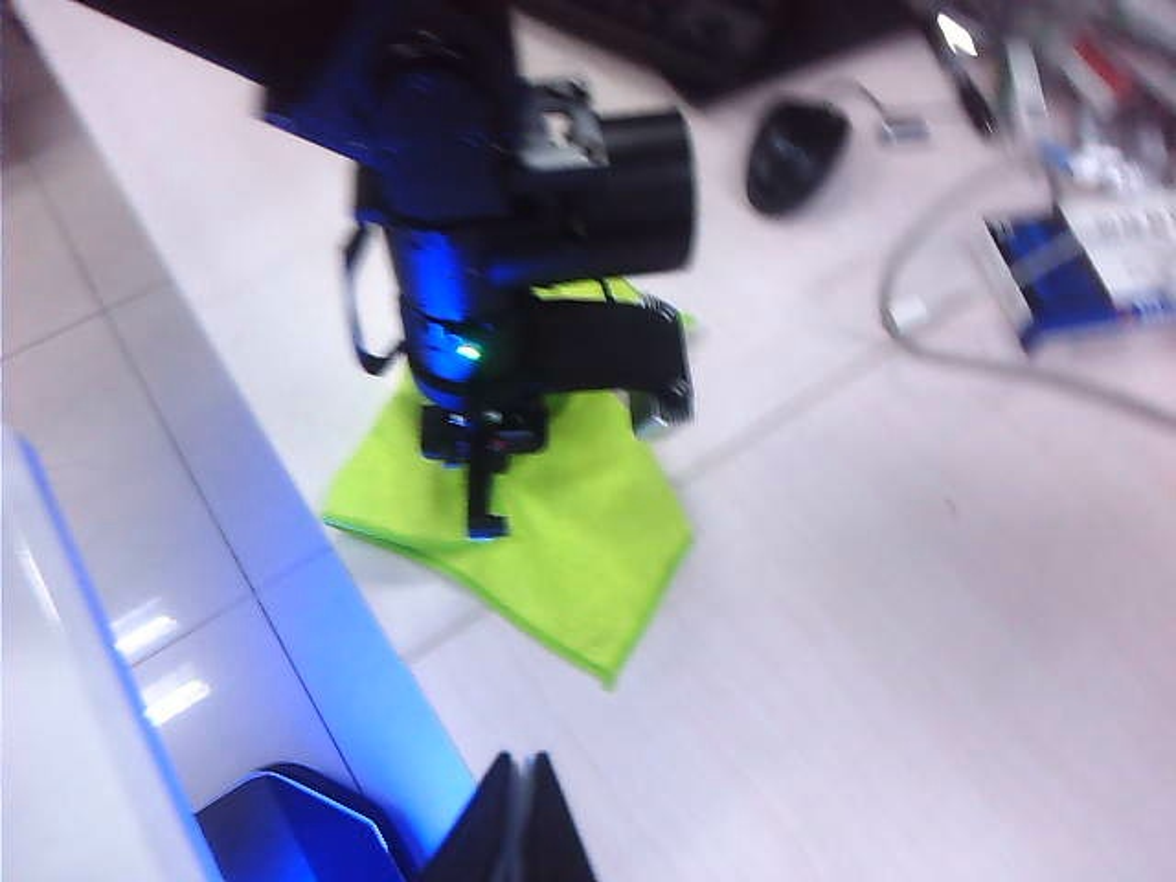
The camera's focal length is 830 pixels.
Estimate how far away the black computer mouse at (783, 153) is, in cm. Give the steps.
Actual span ≈ 5.5 cm
Endpoints: (753, 140), (829, 173)
Span in the image = √((829 - 753)² + (173 - 140)²) = 83 px
Distance = focal length · actual span / span in the image = 830 · 5.5 / 83 = 55.0 cm
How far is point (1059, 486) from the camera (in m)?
0.476
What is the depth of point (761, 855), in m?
0.384
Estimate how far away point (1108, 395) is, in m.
0.505
